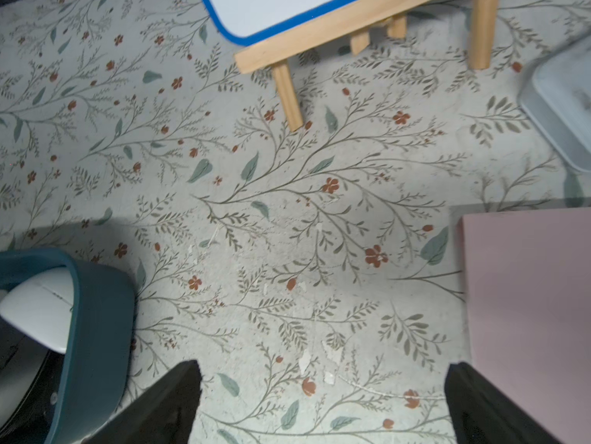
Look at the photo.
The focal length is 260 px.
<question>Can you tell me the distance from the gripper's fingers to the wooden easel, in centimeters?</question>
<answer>Approximately 21.0 cm.</answer>
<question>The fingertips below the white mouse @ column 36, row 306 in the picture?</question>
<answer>Yes.</answer>
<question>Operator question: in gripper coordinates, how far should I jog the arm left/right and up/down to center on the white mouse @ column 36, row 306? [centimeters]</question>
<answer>It's 25.7 cm to the left and 7.3 cm down in the gripper's frame.</answer>
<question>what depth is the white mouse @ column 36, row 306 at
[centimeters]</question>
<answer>22.9 cm, roughly.</answer>
